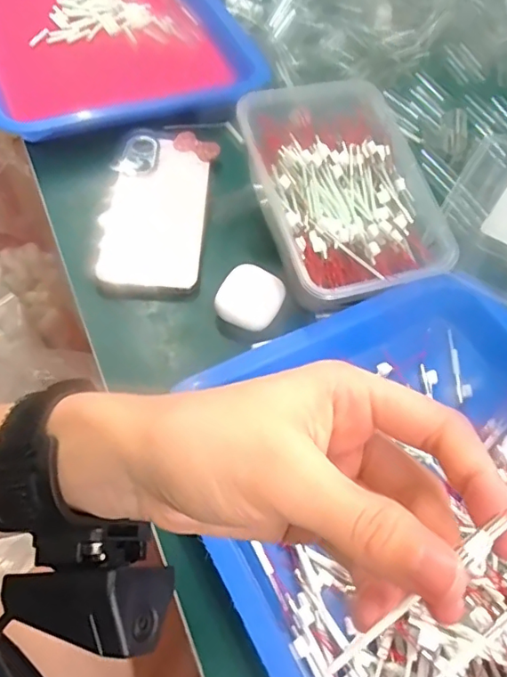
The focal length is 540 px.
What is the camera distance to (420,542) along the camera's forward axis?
0.471ft

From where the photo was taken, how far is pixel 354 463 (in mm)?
191

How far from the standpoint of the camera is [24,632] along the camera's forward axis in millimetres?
433

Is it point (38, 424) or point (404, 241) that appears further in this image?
point (404, 241)

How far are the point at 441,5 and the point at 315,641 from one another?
653 millimetres

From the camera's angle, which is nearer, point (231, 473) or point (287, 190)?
point (231, 473)

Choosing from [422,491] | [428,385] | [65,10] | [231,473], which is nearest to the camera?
[231,473]

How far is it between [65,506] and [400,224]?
29.8 cm

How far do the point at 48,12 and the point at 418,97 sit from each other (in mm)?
406

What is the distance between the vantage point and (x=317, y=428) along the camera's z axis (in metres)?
0.175

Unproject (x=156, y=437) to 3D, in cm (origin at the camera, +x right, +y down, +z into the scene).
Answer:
(-3.1, 3.2, 17.1)

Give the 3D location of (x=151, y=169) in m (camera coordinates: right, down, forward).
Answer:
(-0.087, -0.144, 0.460)

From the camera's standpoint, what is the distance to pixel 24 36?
55.2 cm

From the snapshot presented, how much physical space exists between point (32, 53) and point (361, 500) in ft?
1.915

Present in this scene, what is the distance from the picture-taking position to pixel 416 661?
264 mm

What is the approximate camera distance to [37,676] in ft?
1.426

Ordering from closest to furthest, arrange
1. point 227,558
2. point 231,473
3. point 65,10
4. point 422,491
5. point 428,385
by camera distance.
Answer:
point 231,473 < point 422,491 < point 227,558 < point 428,385 < point 65,10

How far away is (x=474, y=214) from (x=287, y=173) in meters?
0.170

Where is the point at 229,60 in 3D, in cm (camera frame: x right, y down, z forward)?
(-2.5, -28.9, 56.1)

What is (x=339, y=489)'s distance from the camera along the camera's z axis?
0.154 metres

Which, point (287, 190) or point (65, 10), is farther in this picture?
point (65, 10)

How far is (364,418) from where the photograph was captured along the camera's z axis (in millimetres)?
180

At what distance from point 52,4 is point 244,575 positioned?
0.611 metres
